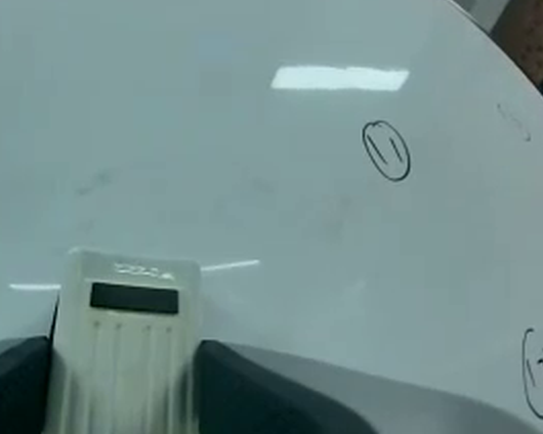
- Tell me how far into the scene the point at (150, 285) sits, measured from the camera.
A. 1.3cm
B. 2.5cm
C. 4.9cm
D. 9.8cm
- D
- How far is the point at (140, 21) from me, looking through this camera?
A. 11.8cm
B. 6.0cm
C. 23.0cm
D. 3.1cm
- C
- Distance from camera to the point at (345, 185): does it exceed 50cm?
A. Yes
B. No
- B
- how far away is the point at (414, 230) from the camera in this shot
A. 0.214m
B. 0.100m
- A
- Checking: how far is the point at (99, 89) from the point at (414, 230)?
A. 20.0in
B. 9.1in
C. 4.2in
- B
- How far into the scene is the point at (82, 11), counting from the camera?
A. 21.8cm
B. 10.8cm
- A
